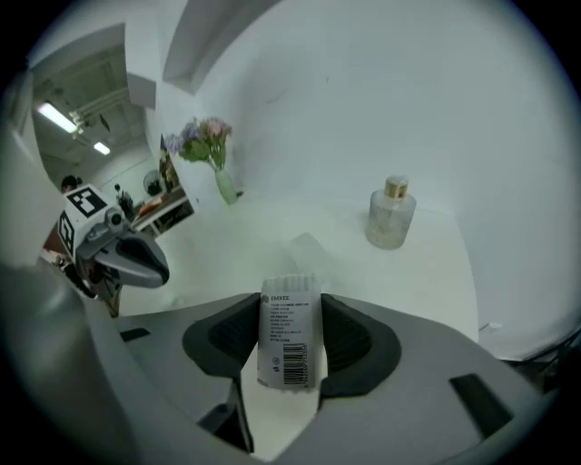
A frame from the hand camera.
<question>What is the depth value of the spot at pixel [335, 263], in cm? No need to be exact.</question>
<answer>~20 cm</answer>
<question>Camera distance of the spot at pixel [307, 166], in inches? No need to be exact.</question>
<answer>~15 in</answer>
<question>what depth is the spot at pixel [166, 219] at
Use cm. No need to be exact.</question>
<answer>~226 cm</answer>
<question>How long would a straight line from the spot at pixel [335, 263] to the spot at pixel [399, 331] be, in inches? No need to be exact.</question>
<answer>~6 in</answer>
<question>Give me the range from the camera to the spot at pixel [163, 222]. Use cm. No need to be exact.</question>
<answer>~222 cm</answer>
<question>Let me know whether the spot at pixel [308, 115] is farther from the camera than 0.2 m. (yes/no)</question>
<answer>yes</answer>
